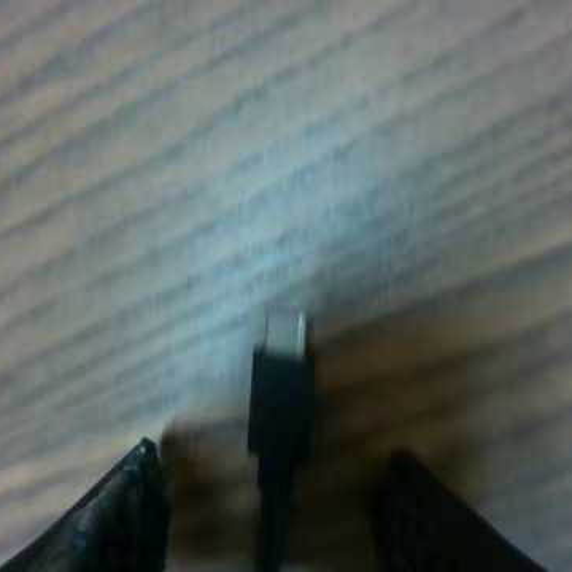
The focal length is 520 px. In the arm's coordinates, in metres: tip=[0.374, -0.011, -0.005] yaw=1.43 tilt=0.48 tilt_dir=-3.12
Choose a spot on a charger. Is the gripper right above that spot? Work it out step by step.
Charger: pixel (282, 390)
Spot straight below the gripper: (284, 470)
Offset right in the image ≈ -0.001 m
Offset up in the image ≈ 0.015 m
Image right, in the arm's axes = (cos(yaw), sin(yaw)) = (cos(1.43), sin(1.43)) = (0.140, 0.990)
Image up, in the arm's axes = (-sin(yaw), cos(yaw)) = (-0.990, 0.140)
Move = offset right × image right + offset up × image up = -0.001 × (0.140, 0.990) + 0.015 × (-0.990, 0.140) = (-0.015, 0.001) m
New position = tip + move = (0.374, -0.011) + (-0.015, 0.001) = (0.359, -0.010) m
Distance to move = √((-0.015)² + 0.001²) = 0.015 m
Lined up (within 0.02 m)? 0.015 < 0.02, so yes
